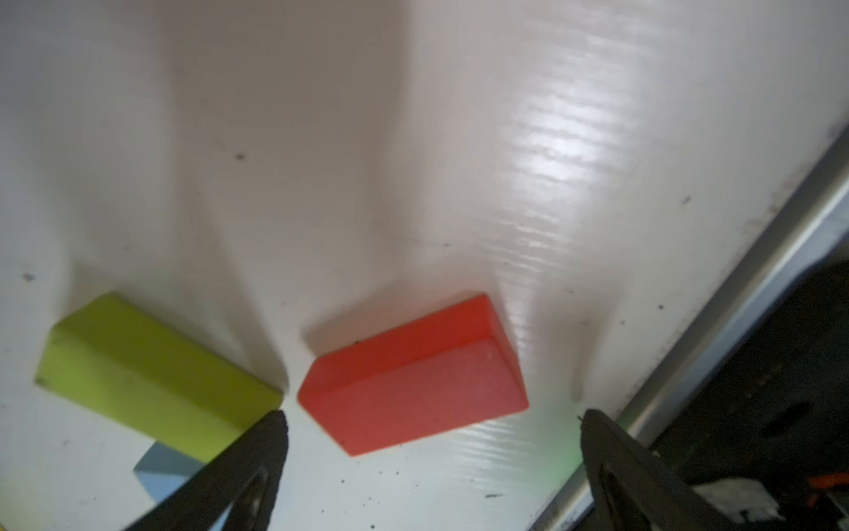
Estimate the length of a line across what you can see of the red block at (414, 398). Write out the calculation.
Physical size ≈ 3.2 cm
Opposite edges: (389, 330), (429, 435)
Size in pixels = sqrt((429 - 389)^2 + (435 - 330)^2) = 112 px
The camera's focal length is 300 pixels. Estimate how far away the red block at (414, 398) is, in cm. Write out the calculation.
Distance = focal length * physical size / size in pixels = 300 * 3.2 / 112 = 8.6 cm
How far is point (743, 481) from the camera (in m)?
0.099
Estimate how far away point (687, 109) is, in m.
0.062
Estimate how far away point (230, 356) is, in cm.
10.3
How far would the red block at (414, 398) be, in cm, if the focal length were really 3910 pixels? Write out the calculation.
Distance = focal length * physical size / size in pixels = 3910 * 3.2 / 112 = 111.7 cm
